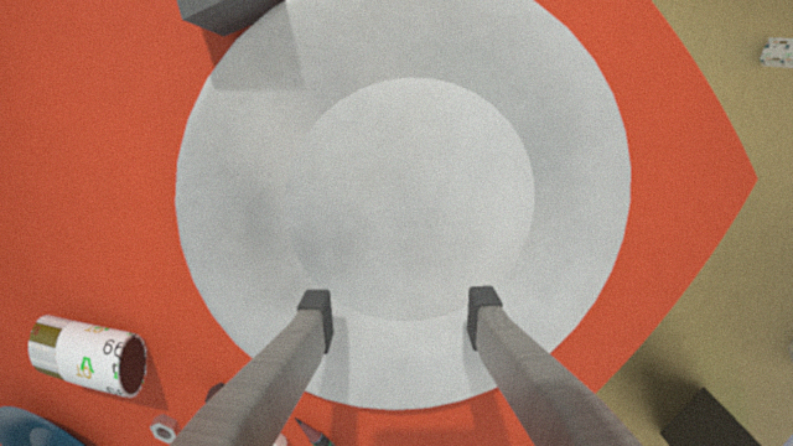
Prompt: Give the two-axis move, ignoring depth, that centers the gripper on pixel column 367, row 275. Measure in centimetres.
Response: I'd say 1.4 cm to the left and 0.4 cm up.

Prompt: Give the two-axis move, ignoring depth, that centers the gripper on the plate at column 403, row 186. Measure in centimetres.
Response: I'd say 0.1 cm to the right and 4.3 cm up.

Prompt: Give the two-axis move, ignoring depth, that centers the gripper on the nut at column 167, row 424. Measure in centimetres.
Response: I'd say 13.4 cm to the left and 9.2 cm down.

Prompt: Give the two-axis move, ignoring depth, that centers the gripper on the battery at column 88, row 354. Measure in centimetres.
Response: I'd say 14.7 cm to the left and 2.8 cm down.

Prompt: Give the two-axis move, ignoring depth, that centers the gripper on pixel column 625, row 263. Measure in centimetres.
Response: I'd say 12.1 cm to the right and 0.0 cm up.

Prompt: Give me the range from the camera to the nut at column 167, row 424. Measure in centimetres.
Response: It's roughly 18.6 cm from the lens.

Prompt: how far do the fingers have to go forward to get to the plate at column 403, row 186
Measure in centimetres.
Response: About 2.5 cm.

